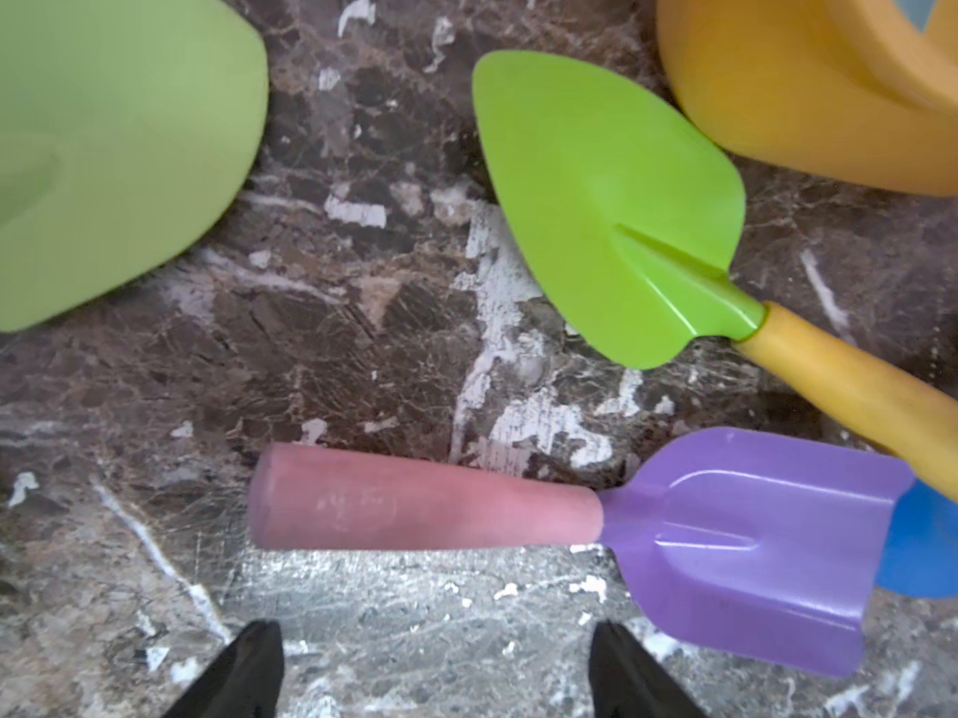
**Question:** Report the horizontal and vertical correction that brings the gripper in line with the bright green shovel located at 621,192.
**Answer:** 0.057 m right and 0.074 m up should do it.

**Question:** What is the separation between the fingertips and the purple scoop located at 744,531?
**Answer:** Something like 0.120 m.

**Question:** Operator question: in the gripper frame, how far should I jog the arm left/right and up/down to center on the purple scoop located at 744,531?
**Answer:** The in-plane displacement from the gripper axis to the purple scoop located at 744,531 amounts to 0.104 m right and 0.023 m down.

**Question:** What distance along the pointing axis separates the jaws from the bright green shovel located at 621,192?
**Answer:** Looks like 0.088 m.

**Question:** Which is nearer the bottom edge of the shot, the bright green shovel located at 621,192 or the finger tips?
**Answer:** The finger tips are closer to the bottom edge than the bright green shovel located at 621,192.

